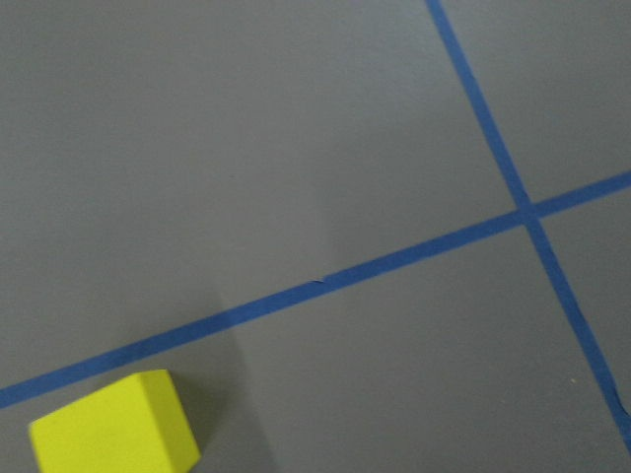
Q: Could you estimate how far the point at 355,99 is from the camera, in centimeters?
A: about 29.4 centimeters
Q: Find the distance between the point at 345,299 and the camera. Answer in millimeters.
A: about 265 millimeters
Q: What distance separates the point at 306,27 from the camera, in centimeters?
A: about 30.4 centimeters
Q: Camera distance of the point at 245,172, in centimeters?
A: about 27.9 centimeters
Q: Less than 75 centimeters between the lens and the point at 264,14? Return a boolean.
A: true
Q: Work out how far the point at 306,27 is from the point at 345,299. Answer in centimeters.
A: about 18.2 centimeters
